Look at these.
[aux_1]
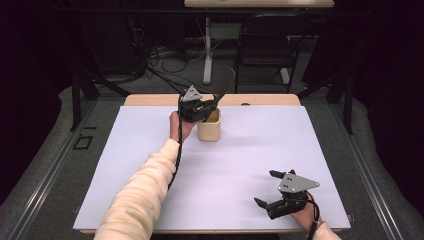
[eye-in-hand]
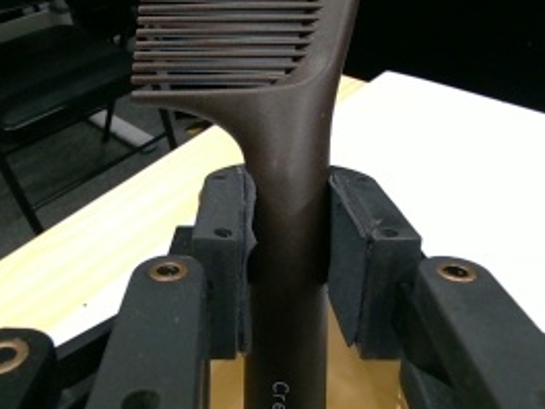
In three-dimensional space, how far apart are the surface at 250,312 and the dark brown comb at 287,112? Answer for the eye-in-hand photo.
~45mm.
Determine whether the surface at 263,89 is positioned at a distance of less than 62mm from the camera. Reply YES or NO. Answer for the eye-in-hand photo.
NO.
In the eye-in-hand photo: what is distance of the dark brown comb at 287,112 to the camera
~97mm.
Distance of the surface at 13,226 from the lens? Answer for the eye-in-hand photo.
~1221mm.
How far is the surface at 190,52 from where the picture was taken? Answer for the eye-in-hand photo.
~98mm.
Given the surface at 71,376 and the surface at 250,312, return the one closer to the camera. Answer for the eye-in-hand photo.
The surface at 71,376.
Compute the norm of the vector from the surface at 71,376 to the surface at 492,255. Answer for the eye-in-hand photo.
~288mm.
